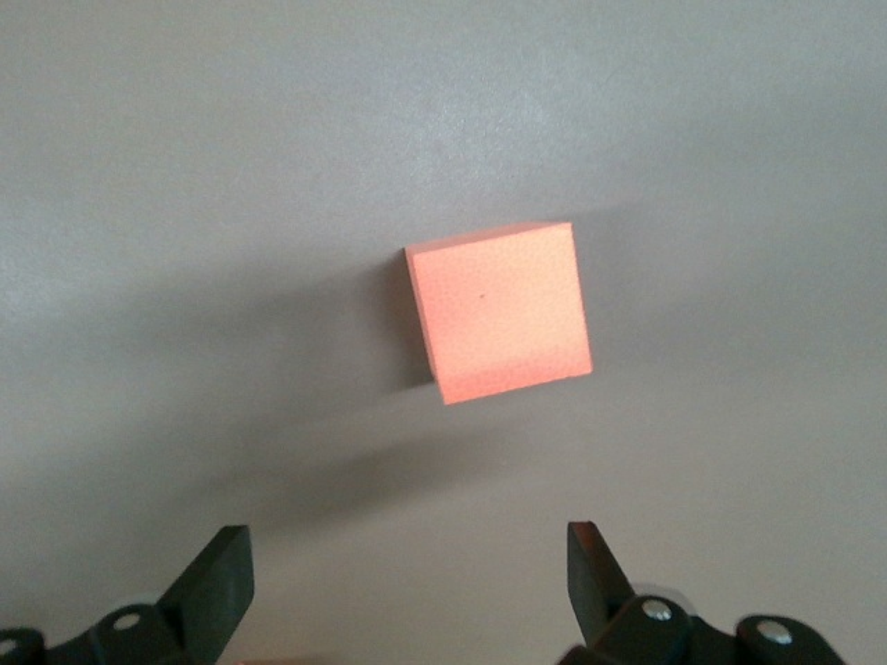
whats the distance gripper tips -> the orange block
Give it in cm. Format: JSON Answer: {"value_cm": 9.1}
